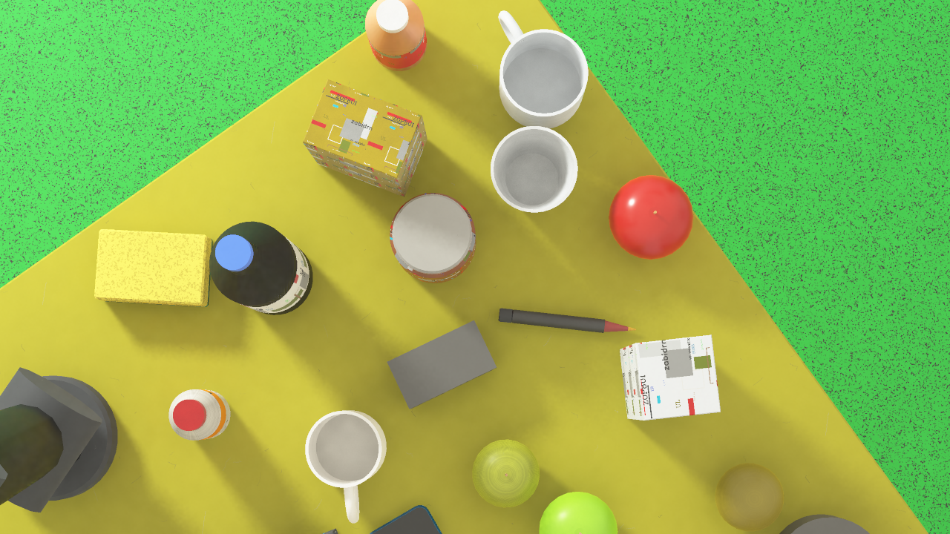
The photo places the mug at column 346, row 453 at a depth of 1.77 m.
In camera coordinates, the bottle at column 396, row 33 has a depth of 1.69 m.
In the depth comparison of the cup at column 534, row 169 and the point at column 17, row 449, the closer one is the point at column 17, row 449.
From the viewpoint of this photo, the point at column 890, row 409 is 2.56 m away.
The camera is separated from the point at column 410, row 182 by 1.79 m.
Relative to the camera, the point at column 639, row 501 sits at a depth of 1.77 m.
